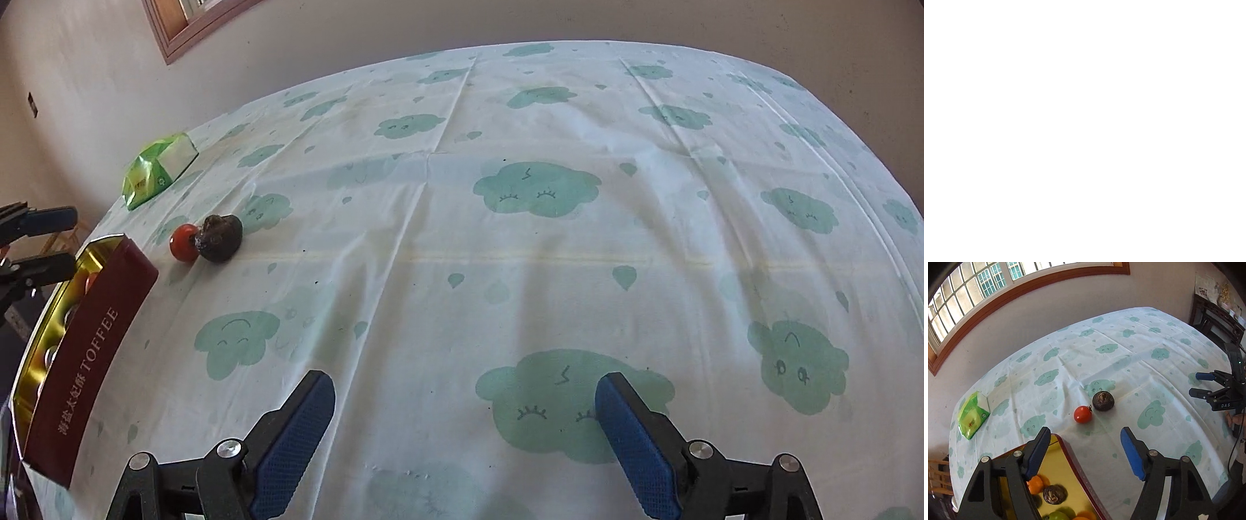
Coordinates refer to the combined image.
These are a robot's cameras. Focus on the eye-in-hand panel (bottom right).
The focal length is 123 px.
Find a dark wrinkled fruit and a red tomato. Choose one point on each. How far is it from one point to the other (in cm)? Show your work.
Dark wrinkled fruit: pixel (1103, 401), depth: about 21.0 cm
Red tomato: pixel (1083, 414), depth: about 20.3 cm
Gap in the image plane: about 4.1 cm
Depth gap = 21.0 - 20.3 = 0.7 cm
Straight-line distance = sqrt(gap in the image plane^2 + depth gap^2) = sqrt(4.1^2 + 0.7^2) = 4.2 cm
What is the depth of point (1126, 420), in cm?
20.6
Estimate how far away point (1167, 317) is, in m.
0.429
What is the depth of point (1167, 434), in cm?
17.4
